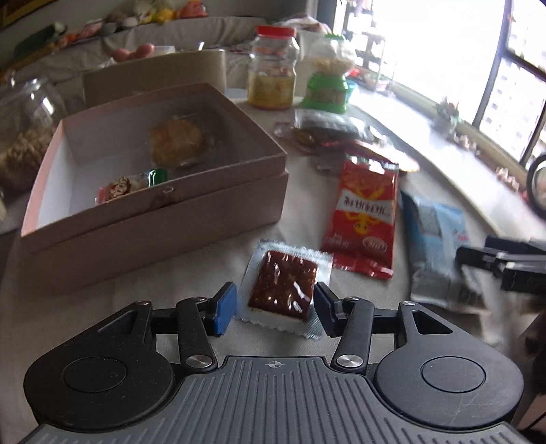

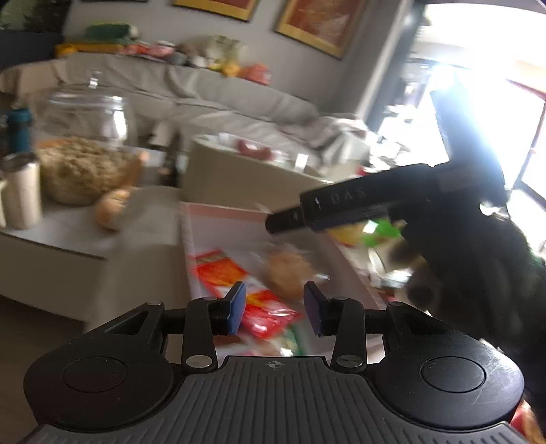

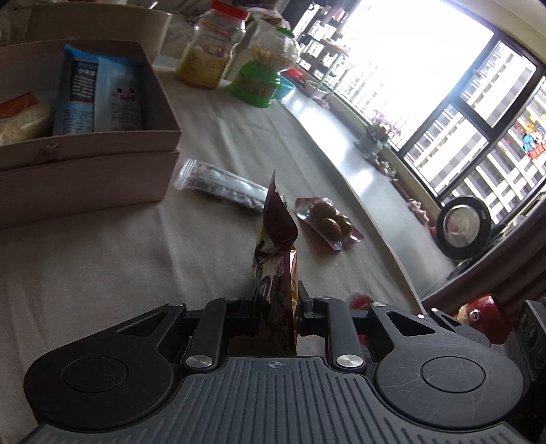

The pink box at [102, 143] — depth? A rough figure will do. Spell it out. one hundred eighteen millimetres
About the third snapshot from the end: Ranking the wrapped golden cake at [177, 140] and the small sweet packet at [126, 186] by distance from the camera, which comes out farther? the wrapped golden cake
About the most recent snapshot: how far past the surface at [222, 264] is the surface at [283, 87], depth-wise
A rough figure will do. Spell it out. two thousand eighty-four millimetres
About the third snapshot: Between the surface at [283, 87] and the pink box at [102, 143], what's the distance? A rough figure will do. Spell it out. two thousand five hundred twenty-eight millimetres
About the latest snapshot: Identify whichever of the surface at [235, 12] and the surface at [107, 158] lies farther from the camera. the surface at [235, 12]
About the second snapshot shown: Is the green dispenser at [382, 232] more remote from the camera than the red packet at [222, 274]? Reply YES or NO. YES
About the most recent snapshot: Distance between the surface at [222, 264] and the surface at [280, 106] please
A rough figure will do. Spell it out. three hundred eighty-seven millimetres
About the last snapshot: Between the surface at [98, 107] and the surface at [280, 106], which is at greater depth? the surface at [280, 106]
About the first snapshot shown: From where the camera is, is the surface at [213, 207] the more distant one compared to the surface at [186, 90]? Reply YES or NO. NO
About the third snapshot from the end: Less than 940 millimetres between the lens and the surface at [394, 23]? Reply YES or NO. NO
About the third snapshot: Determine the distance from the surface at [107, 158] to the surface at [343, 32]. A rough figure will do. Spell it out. three thousand six hundred five millimetres
